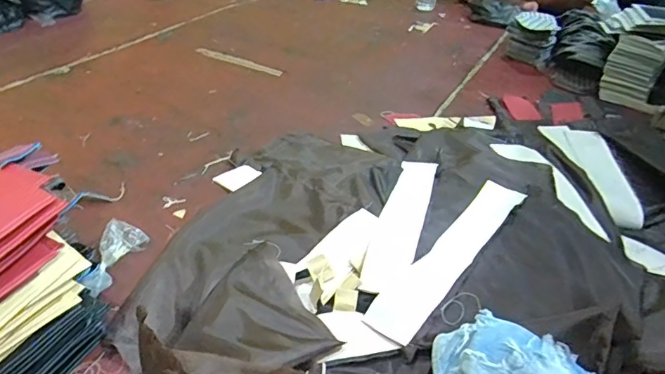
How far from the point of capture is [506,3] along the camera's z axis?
2.302 metres

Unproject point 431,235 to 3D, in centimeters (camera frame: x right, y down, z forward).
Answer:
(17.1, 8.5, 83.2)

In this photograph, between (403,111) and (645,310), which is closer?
(645,310)

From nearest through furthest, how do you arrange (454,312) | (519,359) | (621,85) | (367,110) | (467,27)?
(519,359)
(454,312)
(367,110)
(621,85)
(467,27)

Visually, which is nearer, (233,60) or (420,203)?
(420,203)

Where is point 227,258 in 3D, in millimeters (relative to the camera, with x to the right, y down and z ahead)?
(-173, 118, 792)

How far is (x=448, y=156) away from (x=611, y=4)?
6.397ft

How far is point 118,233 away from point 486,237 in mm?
620

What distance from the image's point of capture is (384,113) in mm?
1357

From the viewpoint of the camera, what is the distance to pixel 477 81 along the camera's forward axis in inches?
65.42

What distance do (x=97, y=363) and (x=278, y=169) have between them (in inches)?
19.18

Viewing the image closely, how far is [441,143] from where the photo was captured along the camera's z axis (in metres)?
1.126

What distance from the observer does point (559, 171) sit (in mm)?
1029

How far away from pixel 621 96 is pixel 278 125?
1.167m

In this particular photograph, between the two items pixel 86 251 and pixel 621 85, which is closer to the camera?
pixel 86 251

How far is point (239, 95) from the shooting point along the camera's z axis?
4.587 feet

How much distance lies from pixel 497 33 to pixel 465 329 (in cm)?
202.9

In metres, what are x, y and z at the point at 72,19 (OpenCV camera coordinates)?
(-1.041, -0.672, 1.924)

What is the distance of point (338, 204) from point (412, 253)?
18.4 centimetres

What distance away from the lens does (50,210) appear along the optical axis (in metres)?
0.560

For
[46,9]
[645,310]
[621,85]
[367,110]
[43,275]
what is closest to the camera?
[43,275]

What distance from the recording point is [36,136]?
110.3 centimetres

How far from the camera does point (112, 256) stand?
2.595ft
